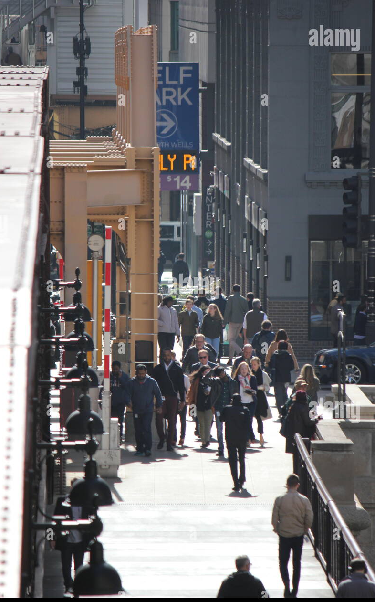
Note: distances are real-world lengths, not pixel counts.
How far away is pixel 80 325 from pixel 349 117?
20891 mm

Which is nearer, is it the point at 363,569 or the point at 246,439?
the point at 363,569

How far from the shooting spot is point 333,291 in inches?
1158

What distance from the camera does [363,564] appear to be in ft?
31.9

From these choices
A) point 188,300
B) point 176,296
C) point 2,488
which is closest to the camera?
point 2,488

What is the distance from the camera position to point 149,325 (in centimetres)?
2145

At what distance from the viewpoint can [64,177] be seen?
18.6 m

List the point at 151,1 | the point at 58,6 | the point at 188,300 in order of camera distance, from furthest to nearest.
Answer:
the point at 151,1, the point at 58,6, the point at 188,300

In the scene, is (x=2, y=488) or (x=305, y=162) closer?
(x=2, y=488)

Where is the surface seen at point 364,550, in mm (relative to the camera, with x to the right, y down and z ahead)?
(2475, 3477, 16464)

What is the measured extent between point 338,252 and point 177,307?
5.22 metres

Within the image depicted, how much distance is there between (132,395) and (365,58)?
14561mm

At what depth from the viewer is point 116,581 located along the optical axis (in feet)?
20.5

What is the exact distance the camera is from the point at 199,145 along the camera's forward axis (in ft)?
94.8

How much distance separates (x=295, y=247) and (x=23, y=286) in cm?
2530

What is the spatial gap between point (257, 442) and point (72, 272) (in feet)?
13.7

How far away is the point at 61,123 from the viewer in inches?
2335

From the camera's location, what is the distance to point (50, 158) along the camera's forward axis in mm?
19841

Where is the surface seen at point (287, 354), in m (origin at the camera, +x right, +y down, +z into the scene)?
(1.74, 0.94, 20.59)

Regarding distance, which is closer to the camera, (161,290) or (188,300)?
(188,300)

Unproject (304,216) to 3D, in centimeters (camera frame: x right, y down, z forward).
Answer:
(292, -210, 2955)

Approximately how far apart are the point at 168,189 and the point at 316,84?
4535 millimetres

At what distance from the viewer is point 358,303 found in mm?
29588
